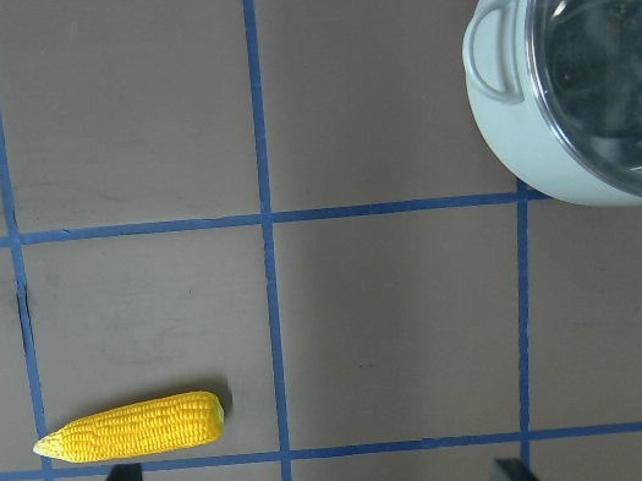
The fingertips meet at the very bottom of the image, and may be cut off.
Would you say the corn at 184,421 is less than 70cm from the gripper's fingertips? Write 1 for yes and 0 for no. 1
